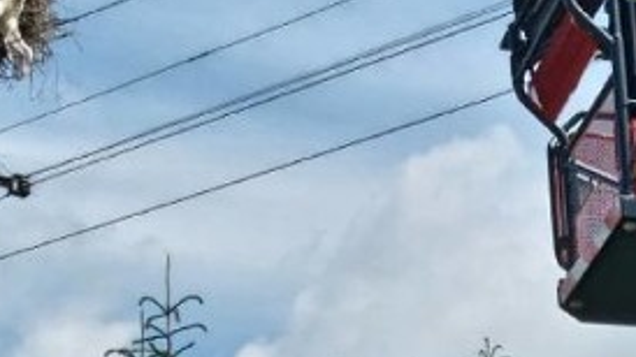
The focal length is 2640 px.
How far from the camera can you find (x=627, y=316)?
12109 mm

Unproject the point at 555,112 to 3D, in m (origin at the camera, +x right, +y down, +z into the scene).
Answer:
(1.14, -0.32, 12.59)

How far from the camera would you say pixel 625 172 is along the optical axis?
11.3 meters

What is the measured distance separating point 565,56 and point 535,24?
243 mm

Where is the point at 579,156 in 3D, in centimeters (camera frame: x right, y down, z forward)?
(120, -10, 1211)

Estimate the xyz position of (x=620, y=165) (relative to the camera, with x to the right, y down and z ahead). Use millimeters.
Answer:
(1307, -54, 11336)

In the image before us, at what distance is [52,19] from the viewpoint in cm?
1949

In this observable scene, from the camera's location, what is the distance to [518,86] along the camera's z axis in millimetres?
12621

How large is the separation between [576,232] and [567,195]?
0.22m

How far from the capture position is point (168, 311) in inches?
434

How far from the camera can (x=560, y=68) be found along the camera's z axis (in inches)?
492

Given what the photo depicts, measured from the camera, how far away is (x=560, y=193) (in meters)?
12.2

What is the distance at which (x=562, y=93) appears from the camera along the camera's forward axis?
41.3 ft

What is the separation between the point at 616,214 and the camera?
11303mm

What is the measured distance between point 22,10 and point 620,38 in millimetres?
8180
